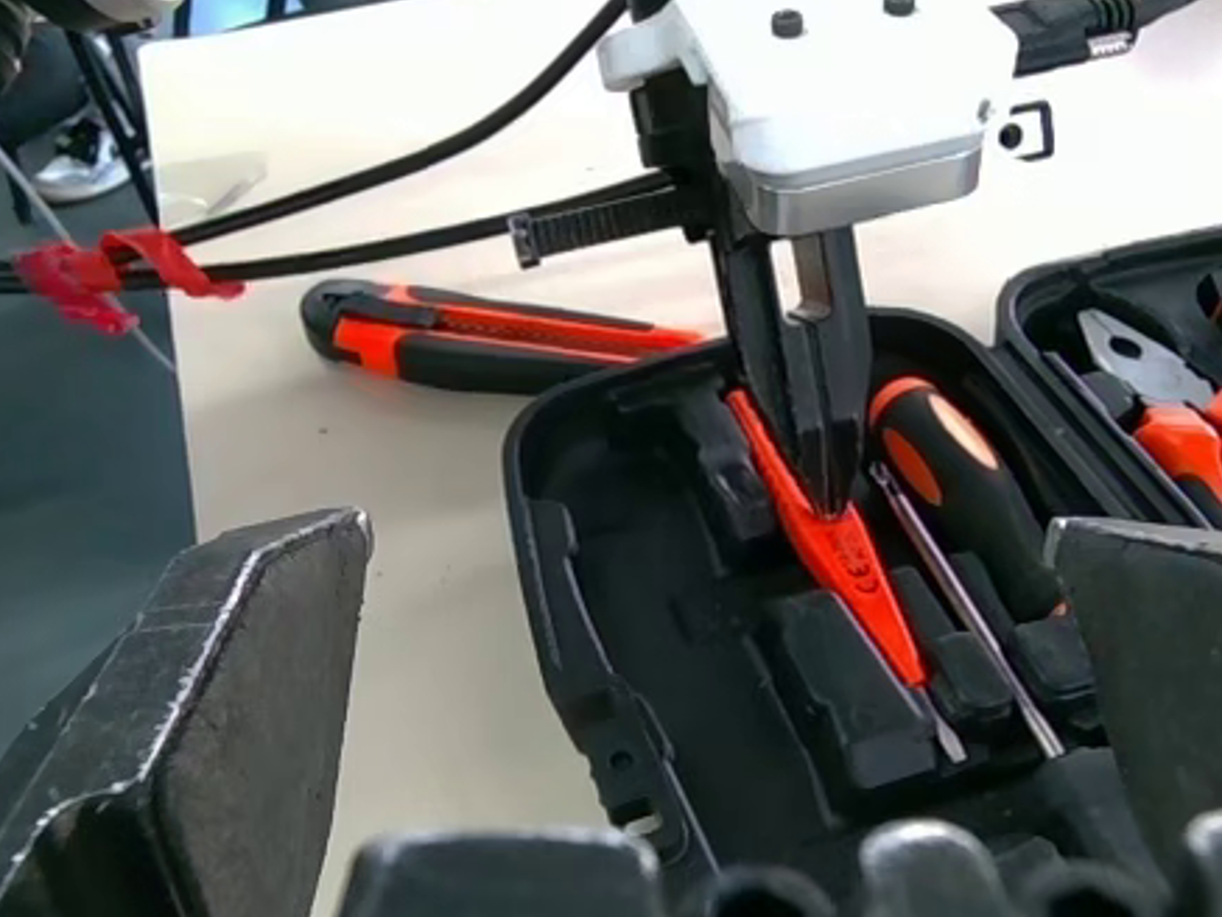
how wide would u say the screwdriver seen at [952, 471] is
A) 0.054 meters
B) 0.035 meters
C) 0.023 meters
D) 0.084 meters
C
